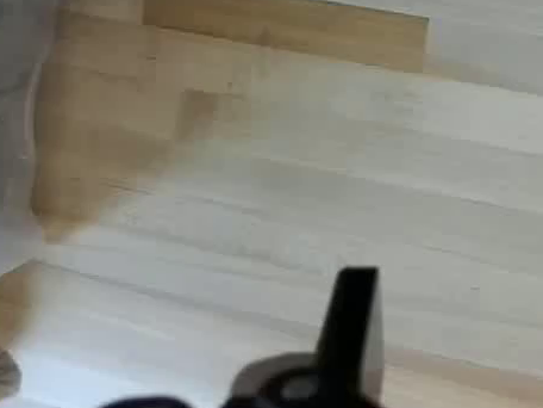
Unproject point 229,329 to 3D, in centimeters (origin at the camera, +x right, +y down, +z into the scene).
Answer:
(-2.6, 8.2, 58.4)

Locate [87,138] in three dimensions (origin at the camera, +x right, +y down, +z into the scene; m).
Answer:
(-0.116, -0.042, 0.606)

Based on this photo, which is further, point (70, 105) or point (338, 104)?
point (70, 105)

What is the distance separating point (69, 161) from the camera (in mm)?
613

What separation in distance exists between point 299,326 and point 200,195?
0.105 m

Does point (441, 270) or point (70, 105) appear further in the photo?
point (70, 105)

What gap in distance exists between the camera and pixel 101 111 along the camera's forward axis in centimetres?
59.9

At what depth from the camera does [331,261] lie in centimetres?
55.1

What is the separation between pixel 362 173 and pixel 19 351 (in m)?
0.277

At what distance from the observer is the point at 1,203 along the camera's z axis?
0.603 m

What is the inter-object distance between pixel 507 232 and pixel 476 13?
130mm

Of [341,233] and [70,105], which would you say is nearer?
[341,233]

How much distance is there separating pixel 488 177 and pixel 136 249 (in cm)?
23.9

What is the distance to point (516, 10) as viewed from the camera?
488 millimetres

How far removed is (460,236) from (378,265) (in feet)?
0.182

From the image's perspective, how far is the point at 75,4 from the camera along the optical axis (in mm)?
597

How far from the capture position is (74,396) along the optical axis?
0.635 metres

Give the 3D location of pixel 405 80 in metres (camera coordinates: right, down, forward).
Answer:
(0.080, -0.074, 0.518)

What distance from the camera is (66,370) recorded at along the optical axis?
2.081 feet

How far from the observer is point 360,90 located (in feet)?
1.739

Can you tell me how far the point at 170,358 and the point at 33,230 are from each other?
4.96 inches
